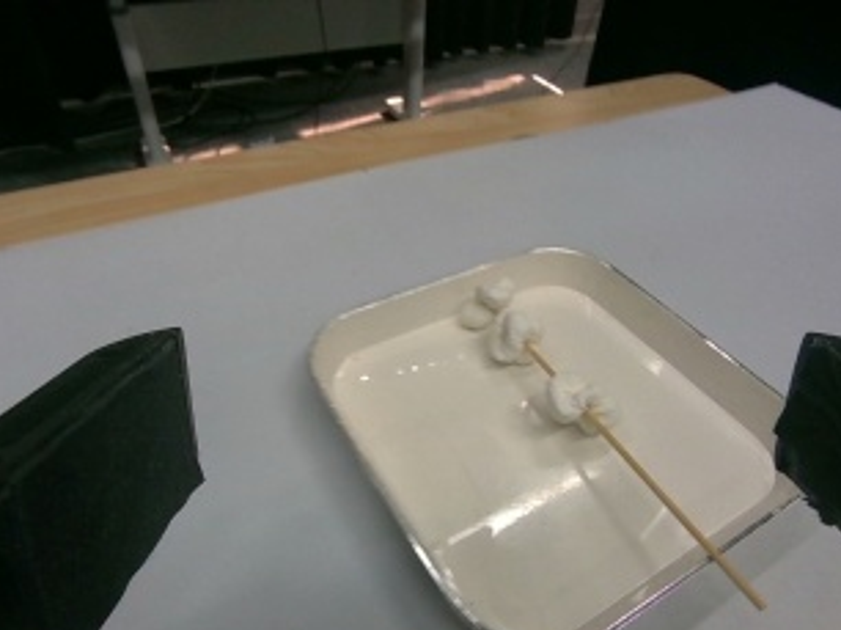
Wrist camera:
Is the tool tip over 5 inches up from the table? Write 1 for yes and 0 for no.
0
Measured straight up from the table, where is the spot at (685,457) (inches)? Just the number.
0.0
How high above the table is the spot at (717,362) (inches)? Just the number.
0.6
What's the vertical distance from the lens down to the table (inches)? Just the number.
7.2
